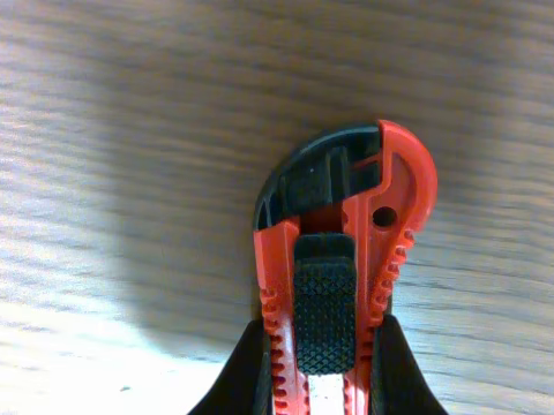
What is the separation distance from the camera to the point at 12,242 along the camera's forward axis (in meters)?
0.092

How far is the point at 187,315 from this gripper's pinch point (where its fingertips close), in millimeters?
31

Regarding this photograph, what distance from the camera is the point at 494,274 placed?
9.0 centimetres

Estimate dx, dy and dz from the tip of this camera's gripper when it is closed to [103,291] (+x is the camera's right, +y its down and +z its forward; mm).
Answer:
(-50, -13, 1)

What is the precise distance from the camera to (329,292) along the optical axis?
7.8 cm

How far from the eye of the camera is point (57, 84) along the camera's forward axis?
0.079 meters

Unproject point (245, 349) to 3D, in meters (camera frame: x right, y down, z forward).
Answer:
(-0.006, 0.029, 0.076)

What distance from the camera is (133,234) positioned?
9.0 centimetres

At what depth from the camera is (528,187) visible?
0.270ft

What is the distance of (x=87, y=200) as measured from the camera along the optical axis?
0.088 metres

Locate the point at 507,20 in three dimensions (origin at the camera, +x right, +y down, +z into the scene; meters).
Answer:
(0.046, -0.038, 0.071)

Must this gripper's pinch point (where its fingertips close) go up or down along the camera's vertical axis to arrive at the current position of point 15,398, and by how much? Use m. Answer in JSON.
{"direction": "down", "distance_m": 0.018}

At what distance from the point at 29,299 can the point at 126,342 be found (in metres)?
0.025

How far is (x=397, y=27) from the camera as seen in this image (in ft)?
0.237

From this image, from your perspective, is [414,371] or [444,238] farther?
[444,238]

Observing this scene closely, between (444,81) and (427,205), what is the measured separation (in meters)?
0.026

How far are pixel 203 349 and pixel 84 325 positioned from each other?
0.100 feet

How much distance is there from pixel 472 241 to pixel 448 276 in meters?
0.011

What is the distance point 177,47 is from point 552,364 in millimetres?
127

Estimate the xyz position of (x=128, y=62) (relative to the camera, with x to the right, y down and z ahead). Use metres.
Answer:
(-0.029, -0.029, 0.077)

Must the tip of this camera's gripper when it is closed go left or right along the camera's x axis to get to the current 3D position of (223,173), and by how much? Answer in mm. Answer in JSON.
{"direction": "left", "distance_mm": 19}

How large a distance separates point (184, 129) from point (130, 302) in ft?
0.151

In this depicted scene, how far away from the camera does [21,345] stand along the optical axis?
102mm

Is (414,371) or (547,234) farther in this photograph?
(547,234)
